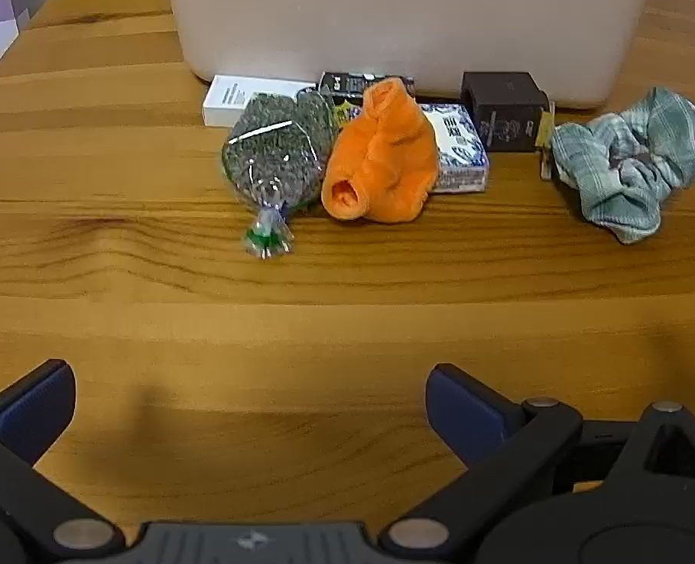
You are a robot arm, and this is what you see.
From the viewpoint of this photo, pixel x=251, y=183 is 252 millimetres away.
In this image, the depth of pixel x=635, y=513 is roughly 65 millimetres.
Given pixel x=242, y=406 and pixel x=397, y=532, the farther one from the lens is pixel x=242, y=406.
Out of pixel x=277, y=228 and pixel x=271, y=458, closest to the camera is pixel x=271, y=458.
Relative to the camera, pixel x=410, y=198 sits at a depth of 257 millimetres.
